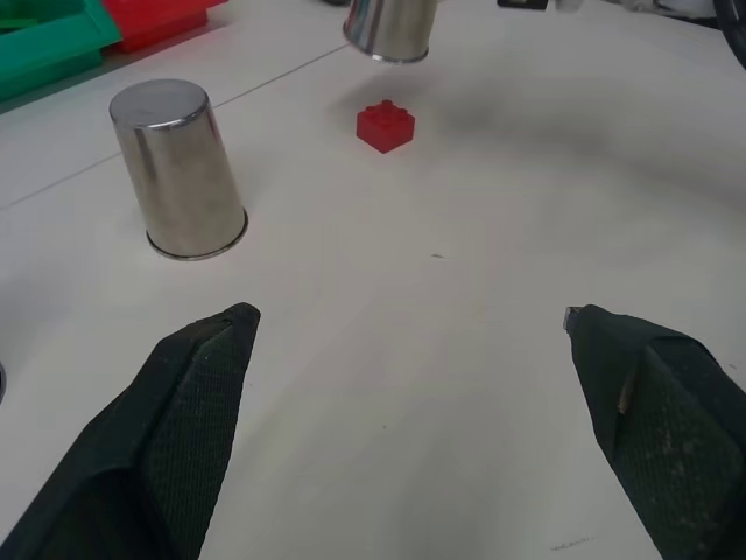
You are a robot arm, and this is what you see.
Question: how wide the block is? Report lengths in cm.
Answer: Approximately 4.2 centimeters.

